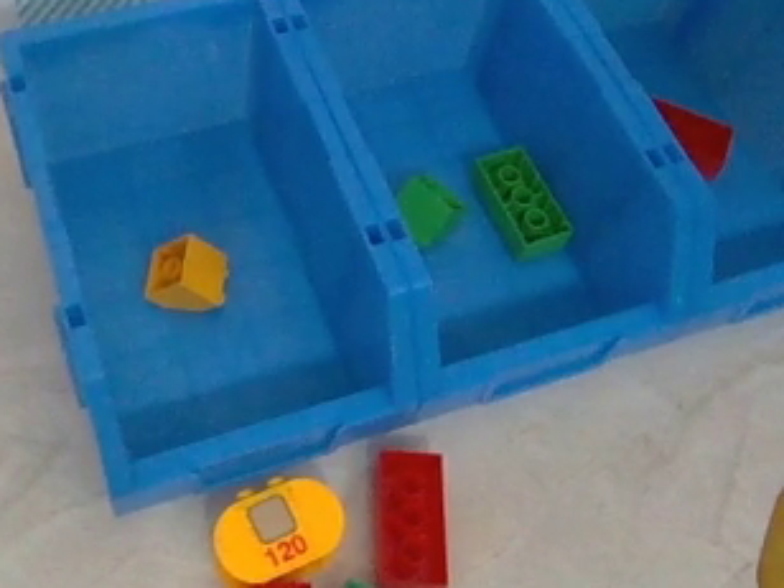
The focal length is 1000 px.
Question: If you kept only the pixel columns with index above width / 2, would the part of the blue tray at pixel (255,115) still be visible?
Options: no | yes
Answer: no

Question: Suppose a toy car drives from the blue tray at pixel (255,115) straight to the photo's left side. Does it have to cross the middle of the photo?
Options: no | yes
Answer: no

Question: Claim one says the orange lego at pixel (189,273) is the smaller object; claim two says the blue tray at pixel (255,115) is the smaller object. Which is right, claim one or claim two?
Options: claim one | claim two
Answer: claim one

